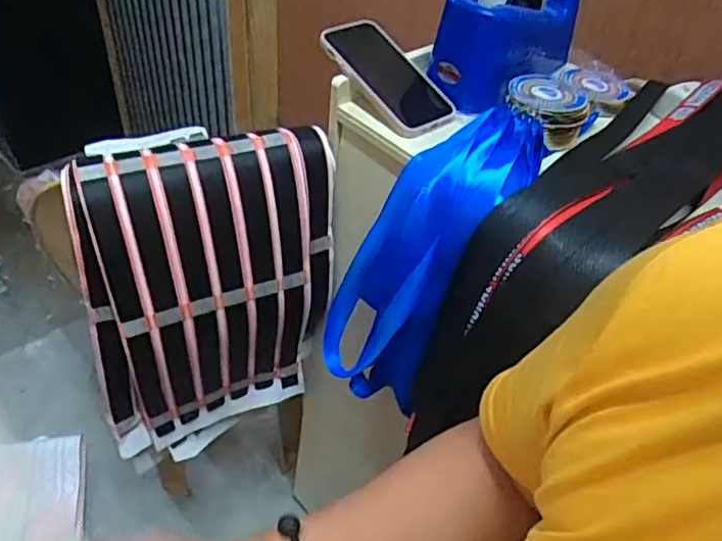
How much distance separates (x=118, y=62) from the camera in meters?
1.484

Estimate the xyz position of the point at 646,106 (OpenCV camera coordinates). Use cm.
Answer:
(30.2, -17.3, 65.4)

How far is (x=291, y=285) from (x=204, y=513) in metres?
0.624

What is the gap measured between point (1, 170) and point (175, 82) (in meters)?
0.654

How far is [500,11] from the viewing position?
63.0cm

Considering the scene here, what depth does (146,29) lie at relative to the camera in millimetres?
1340

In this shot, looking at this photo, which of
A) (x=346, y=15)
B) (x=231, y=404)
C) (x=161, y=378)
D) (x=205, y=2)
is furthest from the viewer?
(x=346, y=15)

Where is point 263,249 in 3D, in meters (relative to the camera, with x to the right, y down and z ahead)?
(-0.103, -0.022, 0.648)

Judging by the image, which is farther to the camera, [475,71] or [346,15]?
[346,15]

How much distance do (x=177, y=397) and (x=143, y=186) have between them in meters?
0.278

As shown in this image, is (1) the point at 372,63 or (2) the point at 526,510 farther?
(1) the point at 372,63

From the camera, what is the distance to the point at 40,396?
46.07 inches

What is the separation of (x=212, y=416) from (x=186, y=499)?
0.404 metres

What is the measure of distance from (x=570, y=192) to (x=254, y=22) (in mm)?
814

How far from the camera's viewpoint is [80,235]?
1.810 feet

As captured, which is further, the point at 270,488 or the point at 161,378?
the point at 270,488

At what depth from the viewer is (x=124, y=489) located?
1.045 metres

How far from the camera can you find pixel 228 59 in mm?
1227

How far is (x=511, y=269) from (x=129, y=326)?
1.221 ft

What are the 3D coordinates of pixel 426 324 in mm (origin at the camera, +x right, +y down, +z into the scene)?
(67, 55, 623)

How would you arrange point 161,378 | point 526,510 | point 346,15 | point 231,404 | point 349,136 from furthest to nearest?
point 346,15 → point 231,404 → point 161,378 → point 349,136 → point 526,510

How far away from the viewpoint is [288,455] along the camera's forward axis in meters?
1.123

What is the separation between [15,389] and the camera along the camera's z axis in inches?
46.09
